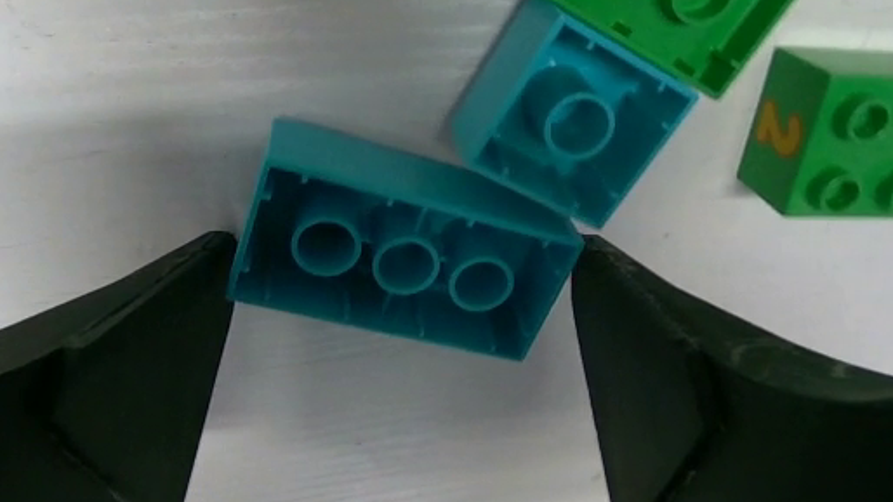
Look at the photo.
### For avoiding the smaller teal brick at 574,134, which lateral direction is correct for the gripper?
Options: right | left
left

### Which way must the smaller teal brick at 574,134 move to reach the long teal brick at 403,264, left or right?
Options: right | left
left

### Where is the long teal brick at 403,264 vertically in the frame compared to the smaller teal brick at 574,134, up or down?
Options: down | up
down

